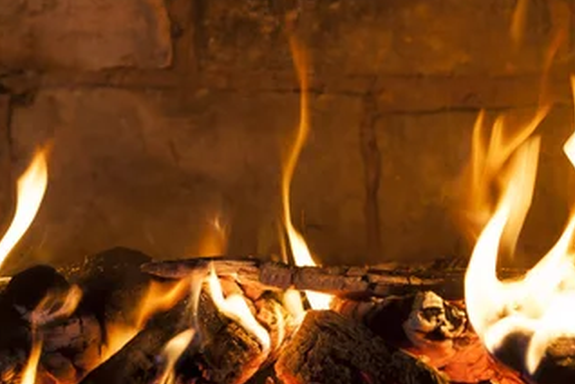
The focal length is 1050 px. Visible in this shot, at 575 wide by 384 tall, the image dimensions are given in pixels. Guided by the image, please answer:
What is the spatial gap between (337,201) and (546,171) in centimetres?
71

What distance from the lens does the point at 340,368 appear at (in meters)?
2.64

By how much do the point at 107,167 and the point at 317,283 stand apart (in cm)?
105

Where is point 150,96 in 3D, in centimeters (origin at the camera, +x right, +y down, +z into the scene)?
(-45, -32, 355)

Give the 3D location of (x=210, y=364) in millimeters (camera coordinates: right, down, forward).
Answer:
(-197, 442, 2677)

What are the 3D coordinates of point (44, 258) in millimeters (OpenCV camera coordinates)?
(-840, 230, 3675)

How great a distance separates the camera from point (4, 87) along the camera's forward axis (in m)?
3.60

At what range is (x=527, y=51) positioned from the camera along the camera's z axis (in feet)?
11.2

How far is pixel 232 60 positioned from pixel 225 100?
13 centimetres

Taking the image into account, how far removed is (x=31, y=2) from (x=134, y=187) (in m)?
0.69

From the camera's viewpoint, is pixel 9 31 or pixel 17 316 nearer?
pixel 17 316

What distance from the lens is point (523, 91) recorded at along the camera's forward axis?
344cm

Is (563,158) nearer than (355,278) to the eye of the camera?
No

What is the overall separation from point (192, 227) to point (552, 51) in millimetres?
1342

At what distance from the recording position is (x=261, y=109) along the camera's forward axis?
3.52m

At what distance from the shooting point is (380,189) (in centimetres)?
354

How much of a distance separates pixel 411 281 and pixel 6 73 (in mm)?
1600

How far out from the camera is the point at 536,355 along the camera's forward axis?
8.42ft

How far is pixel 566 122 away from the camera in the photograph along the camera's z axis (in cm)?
343

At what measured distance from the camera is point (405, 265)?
347 cm

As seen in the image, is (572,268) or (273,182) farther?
(273,182)
